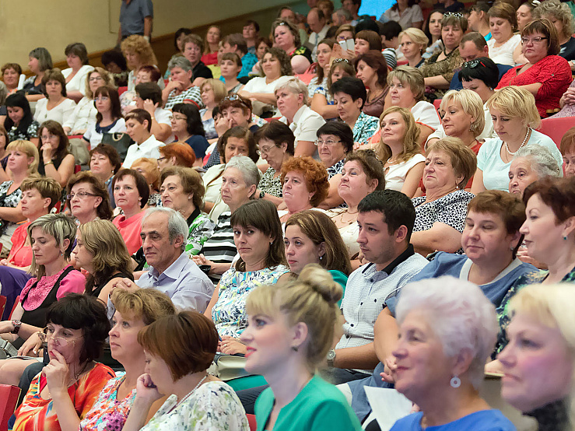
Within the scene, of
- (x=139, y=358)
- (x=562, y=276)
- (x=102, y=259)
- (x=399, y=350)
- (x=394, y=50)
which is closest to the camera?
(x=399, y=350)

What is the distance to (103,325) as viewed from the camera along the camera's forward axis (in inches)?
116

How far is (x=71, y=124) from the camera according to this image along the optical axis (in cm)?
811

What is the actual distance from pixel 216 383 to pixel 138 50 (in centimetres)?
730

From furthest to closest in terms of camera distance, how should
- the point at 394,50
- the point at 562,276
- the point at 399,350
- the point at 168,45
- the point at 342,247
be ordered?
the point at 168,45
the point at 394,50
the point at 342,247
the point at 562,276
the point at 399,350

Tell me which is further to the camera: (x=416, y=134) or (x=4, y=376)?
(x=416, y=134)

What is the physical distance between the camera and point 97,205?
485cm

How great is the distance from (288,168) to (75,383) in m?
1.71

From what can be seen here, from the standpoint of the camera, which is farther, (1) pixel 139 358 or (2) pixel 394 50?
(2) pixel 394 50

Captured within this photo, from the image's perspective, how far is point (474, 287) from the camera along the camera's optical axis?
170 cm

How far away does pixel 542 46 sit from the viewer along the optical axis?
5.01 metres

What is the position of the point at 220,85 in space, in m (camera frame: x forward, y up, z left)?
(7.11, 1.20, 0.62)

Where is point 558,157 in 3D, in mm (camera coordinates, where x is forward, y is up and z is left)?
(3445, 259, -1209)

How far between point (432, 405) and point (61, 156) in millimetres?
5580

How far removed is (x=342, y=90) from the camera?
5.27 meters

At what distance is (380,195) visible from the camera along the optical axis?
2843 millimetres

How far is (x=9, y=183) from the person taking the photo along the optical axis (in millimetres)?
6204

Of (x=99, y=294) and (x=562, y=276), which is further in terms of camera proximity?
(x=99, y=294)

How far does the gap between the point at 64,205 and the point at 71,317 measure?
3346 mm

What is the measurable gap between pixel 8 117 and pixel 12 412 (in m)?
5.98

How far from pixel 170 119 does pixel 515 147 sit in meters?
3.68

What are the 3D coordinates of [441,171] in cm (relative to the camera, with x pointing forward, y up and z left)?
(354, 20, -71)

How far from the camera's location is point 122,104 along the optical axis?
8429 millimetres
